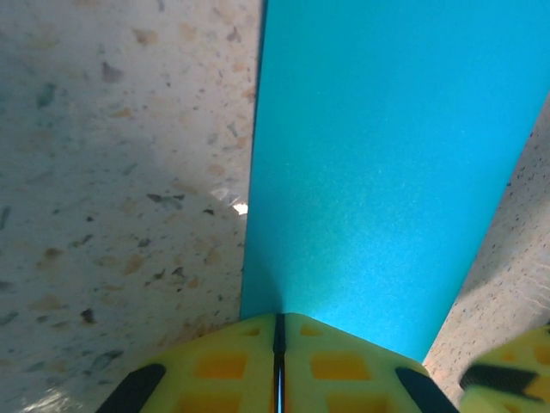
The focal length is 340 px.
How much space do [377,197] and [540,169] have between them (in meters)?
0.127

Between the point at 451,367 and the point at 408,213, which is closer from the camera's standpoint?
the point at 408,213

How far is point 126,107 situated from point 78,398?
0.059 m

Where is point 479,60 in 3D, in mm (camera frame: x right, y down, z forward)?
(59, -42, 95)

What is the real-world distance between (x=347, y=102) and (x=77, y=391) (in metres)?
0.083

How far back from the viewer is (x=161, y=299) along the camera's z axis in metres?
0.069

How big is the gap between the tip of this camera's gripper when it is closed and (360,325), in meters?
0.041

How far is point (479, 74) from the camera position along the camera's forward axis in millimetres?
98

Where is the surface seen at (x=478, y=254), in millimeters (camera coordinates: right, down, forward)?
(100, 24, 163)

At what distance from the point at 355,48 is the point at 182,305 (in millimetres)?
66

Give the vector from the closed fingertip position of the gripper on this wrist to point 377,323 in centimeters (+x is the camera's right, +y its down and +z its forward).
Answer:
(3.8, 1.1, 3.4)

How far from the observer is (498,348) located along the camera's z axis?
0.134 meters

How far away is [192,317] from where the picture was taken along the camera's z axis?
7.6 centimetres

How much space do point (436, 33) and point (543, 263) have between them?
0.247m

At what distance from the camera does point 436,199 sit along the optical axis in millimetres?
115

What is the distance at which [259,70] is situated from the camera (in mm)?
62

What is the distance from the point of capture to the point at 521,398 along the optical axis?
113mm

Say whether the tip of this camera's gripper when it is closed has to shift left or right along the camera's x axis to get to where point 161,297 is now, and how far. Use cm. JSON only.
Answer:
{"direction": "left", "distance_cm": 2.5}

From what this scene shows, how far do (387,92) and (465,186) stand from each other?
64mm

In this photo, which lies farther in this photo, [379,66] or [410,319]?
[410,319]

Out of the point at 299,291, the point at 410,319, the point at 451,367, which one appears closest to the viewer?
the point at 299,291

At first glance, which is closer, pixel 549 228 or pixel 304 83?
pixel 304 83

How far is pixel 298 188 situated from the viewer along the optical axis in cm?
7.7

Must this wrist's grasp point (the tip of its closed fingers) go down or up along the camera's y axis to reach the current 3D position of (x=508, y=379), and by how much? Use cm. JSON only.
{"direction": "down", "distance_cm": 3.0}

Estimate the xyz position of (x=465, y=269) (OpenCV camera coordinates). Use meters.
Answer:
(0.091, 0.030, 0.158)

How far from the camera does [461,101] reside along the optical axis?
99mm

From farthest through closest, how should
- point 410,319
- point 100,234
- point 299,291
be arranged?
1. point 410,319
2. point 299,291
3. point 100,234
